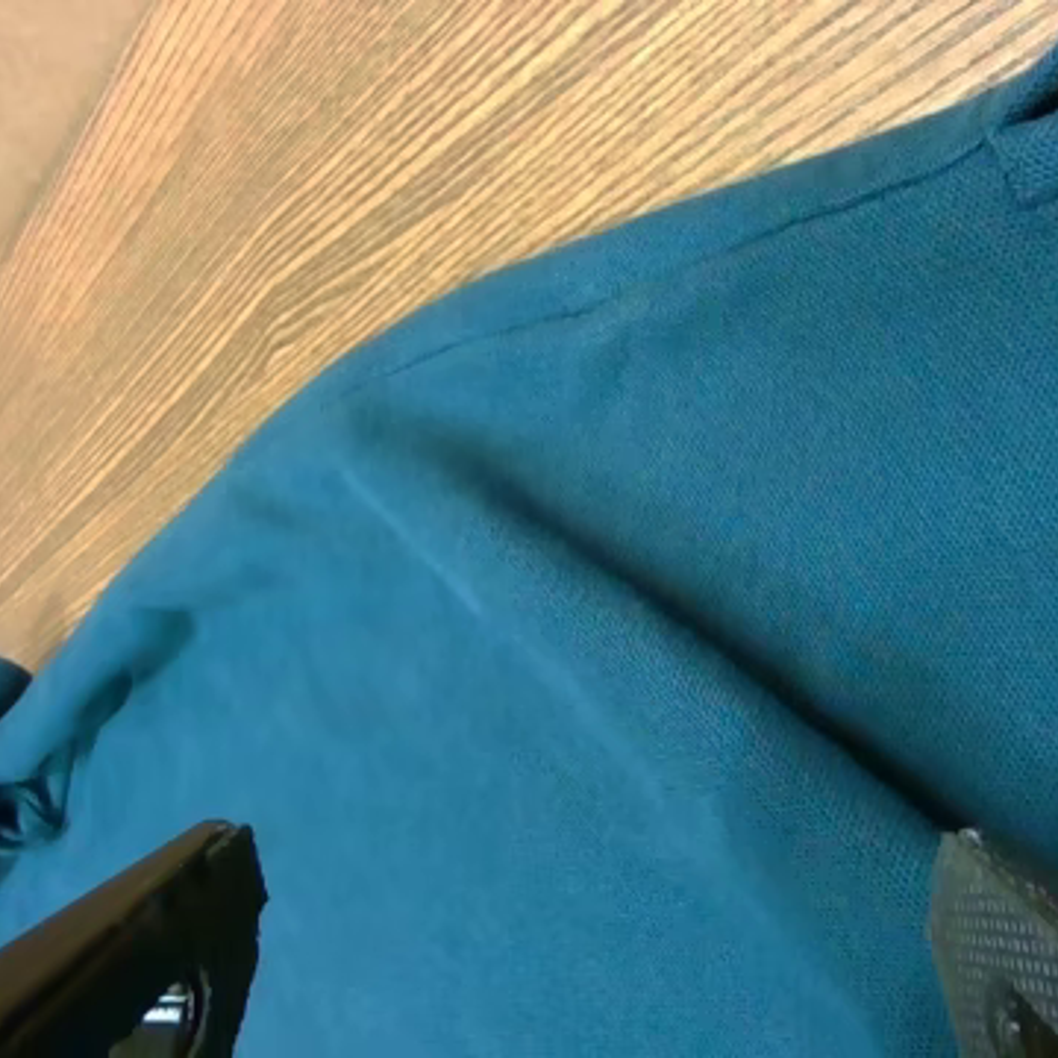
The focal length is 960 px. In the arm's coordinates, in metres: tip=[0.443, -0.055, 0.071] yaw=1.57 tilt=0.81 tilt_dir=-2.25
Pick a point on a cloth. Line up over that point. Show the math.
Cloth: pixel (789, 545)
Spot straight below the gripper: (897, 760)
Error right in the image ~ -0.020 m
Error up in the image ~ 0.035 m
Image right, in the arm's axes = (cos(yaw), sin(yaw)) = (cos(1.57), sin(1.57)) = (0.001, 1.000)
Image up, in the arm's axes = (-sin(yaw), cos(yaw)) = (-1.000, 0.001)
Move = error right * image right + error up * image up = -0.020 * (0.001, 1.000) + 0.035 * (-1.000, 0.001) = (-0.035, -0.020) m
Target = tip + move = (0.443, -0.055) + (-0.035, -0.020) = (0.408, -0.075) m
Distance to move = sqrt((-0.035)**2 + (-0.020)**2) = 0.040 m
Lined up before moving (within 0.02 m)? 0.040 >= 0.02, so no
